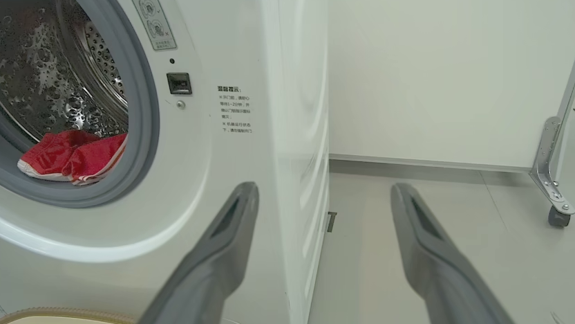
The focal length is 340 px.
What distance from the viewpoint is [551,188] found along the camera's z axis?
833mm

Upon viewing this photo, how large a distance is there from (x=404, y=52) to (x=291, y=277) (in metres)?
0.640

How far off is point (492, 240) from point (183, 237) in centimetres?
71.6

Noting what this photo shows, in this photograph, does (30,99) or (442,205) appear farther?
(442,205)

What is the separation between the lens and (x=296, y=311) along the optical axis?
1.570 feet

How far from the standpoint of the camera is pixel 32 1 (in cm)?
61.0

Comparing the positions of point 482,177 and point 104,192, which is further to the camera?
point 482,177

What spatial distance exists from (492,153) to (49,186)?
99.7 centimetres

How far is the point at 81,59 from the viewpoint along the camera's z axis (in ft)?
2.436

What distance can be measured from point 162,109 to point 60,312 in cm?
36.0

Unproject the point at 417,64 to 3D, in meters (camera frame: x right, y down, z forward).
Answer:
(0.330, -0.246, 0.831)

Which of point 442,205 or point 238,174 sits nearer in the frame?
point 238,174

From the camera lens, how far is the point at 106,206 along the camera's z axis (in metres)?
0.437

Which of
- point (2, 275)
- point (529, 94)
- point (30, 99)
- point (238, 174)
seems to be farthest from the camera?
point (529, 94)

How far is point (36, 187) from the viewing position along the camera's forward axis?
44.5 cm

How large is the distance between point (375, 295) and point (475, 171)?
617 mm

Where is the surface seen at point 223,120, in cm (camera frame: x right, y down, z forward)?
(-5.9, -3.9, 32.0)

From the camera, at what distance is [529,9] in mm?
706

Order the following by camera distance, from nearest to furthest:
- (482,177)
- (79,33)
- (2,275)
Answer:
(2,275) < (79,33) < (482,177)

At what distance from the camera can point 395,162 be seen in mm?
995

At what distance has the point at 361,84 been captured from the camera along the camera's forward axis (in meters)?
0.893

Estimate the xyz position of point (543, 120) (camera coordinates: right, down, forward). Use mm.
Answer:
(669, -107, 827)

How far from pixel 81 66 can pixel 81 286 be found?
18.81 inches
